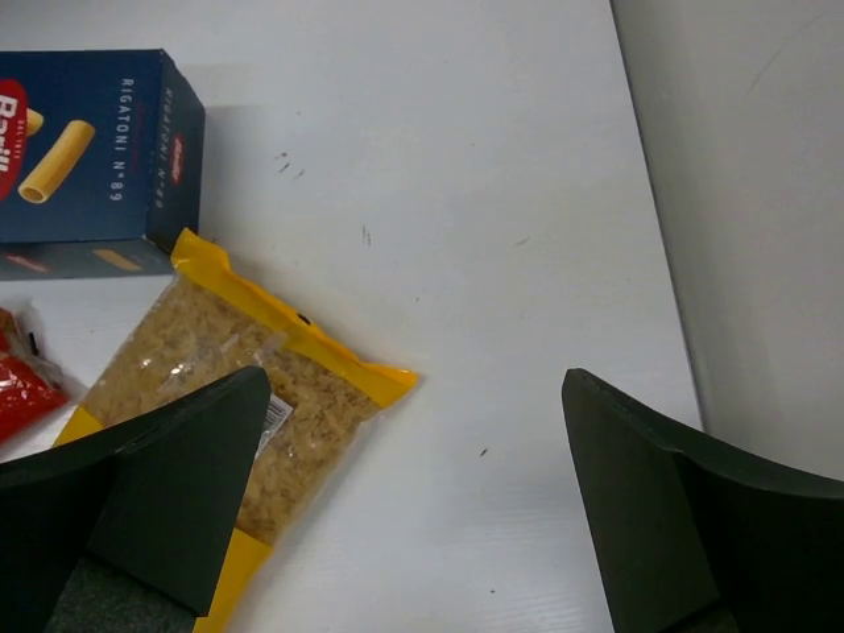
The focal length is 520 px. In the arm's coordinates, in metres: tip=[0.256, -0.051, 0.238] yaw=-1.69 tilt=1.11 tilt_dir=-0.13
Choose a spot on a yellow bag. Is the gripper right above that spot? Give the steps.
Yellow bag: at (317, 409)
Going straight down, the gripper lands at: (421, 416)
Gap right in the picture ≈ -0.065 m
Gap up in the picture ≈ 0.002 m
Picture right, in the arm's axes = (cos(yaw), sin(yaw)) = (cos(-1.69), sin(-1.69)) = (-0.119, -0.993)
Picture up, in the arm's axes = (-sin(yaw), cos(yaw)) = (0.993, -0.119)
Move = gap right · picture right + gap up · picture up = -0.065 · (-0.119, -0.993) + 0.002 · (0.993, -0.119) = (0.010, 0.064) m
Goal = tip + move = (0.256, -0.051) + (0.010, 0.064) = (0.266, 0.013) m
Distance to move = √(0.010² + 0.064²) = 0.065 m
Lined up (within 0.02 m)? 0.065 ≥ 0.02, so no
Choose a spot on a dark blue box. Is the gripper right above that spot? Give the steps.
Dark blue box: at (92, 158)
Going straight down, the gripper lands at: (421, 416)
Gap right in the picture ≈ -0.208 m
Gap up in the picture ≈ 0.154 m
Picture right, in the arm's axes = (cos(yaw), sin(yaw)) = (cos(-1.69), sin(-1.69)) = (-0.119, -0.993)
Picture up, in the arm's axes = (-sin(yaw), cos(yaw)) = (0.993, -0.119)
Move = gap right · picture right + gap up · picture up = -0.208 · (-0.119, -0.993) + 0.154 · (0.993, -0.119) = (0.178, 0.188) m
Goal = tip + move = (0.256, -0.051) + (0.178, 0.188) = (0.434, 0.137) m
Distance to move = √(0.178² + 0.188²) = 0.259 m
Lined up (within 0.02 m)? 0.259 ≥ 0.02, so no
